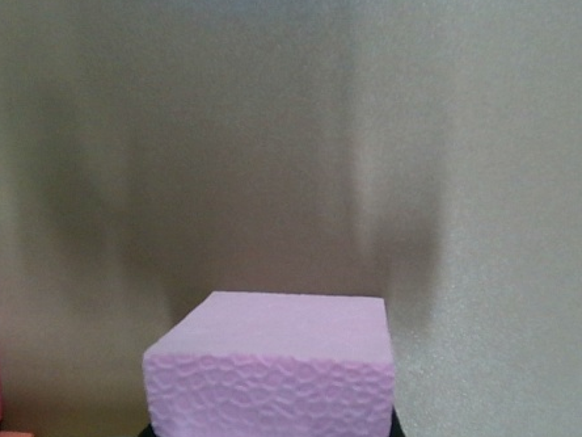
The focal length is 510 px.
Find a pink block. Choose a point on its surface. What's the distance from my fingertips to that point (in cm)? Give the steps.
Where the fingertips would meet: at (282, 431), depth ≈ 16.4 cm
Pink block: at (271, 385), depth ≈ 11.5 cm
Forward = object depth - fingertip depth = 11.5 - 16.4 = -4.9 cm
Right of the fingertips ≈ 0.1 cm
Down from the fingertips ≈ -2.9 cm
Distance = √(forward² + right² + down²) = √((-4.9)² + 0.1² + (-2.9)²) = 5.7 cm
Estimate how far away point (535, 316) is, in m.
0.17
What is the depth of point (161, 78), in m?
0.16
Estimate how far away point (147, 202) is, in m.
0.17
